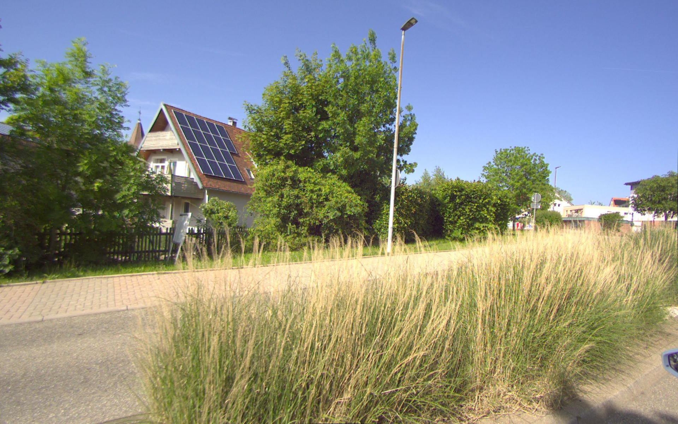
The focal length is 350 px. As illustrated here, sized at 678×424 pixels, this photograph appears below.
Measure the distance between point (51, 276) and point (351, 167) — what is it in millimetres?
9122

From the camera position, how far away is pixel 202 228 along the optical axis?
1168 centimetres

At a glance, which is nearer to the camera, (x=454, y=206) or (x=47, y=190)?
(x=47, y=190)

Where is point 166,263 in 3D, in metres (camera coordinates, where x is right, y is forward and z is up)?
(-3.97, 7.89, -1.08)

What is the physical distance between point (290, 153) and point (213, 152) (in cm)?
1508

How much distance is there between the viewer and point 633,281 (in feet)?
13.3

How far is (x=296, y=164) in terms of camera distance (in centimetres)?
1377

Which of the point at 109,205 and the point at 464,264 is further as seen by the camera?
the point at 109,205

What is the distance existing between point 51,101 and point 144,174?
7.54 feet

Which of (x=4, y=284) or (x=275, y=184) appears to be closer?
(x=4, y=284)

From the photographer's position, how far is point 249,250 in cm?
1053

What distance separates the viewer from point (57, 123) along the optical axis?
7.17 metres

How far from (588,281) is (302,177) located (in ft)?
33.4

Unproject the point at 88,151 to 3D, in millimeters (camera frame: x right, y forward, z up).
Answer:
(-5386, 7396, 1300)

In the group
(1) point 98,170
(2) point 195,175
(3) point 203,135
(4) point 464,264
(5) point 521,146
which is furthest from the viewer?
(5) point 521,146

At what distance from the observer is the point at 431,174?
30.3m

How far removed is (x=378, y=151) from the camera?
14850mm

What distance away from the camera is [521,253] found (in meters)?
2.84

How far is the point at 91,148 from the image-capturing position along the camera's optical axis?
24.6ft

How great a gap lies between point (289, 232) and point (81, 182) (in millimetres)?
5989

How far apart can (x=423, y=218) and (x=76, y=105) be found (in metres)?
14.1

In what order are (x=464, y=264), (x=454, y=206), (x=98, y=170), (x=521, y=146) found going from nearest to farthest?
(x=464, y=264) → (x=98, y=170) → (x=454, y=206) → (x=521, y=146)

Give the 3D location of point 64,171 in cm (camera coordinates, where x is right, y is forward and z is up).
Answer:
(-593, 742, 88)
